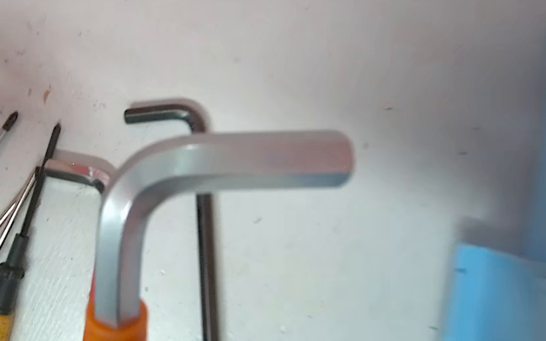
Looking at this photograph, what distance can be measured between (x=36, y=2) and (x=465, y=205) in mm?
248

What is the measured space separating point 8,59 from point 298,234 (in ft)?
0.650

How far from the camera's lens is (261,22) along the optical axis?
239 mm

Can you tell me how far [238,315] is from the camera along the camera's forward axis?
0.234 metres

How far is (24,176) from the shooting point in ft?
0.801

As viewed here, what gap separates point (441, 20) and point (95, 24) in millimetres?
174

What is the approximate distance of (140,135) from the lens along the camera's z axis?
24.1cm

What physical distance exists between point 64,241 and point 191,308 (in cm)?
8.0

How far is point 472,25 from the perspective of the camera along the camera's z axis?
9.18 inches

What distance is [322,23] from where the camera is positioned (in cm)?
23.7

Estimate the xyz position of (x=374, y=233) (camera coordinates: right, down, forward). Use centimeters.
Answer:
(4.1, 2.5, 23.2)

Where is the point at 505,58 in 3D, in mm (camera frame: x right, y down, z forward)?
(92, -46, 232)

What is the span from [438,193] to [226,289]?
0.334ft

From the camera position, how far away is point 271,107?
0.237 meters

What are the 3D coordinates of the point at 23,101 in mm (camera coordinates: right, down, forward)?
(-152, -39, 246)

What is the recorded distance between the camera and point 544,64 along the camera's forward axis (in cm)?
23.1

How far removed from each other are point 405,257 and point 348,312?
1.31 inches

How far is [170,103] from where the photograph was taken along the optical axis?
0.240 metres
